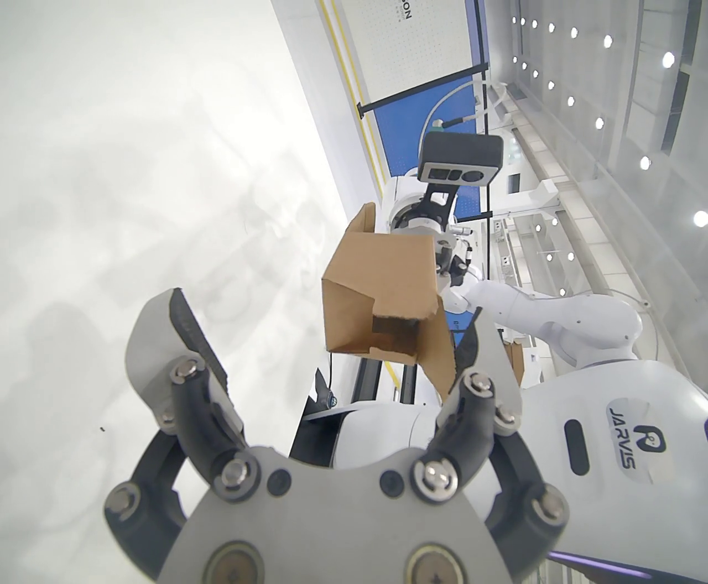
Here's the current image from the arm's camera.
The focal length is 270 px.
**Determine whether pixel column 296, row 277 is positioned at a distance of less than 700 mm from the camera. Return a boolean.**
true

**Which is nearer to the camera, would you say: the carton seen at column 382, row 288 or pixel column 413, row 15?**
carton seen at column 382, row 288

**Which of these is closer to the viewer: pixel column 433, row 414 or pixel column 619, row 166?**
pixel column 433, row 414

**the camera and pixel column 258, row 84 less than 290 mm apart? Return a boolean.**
false

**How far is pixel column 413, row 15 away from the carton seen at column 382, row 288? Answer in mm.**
3033

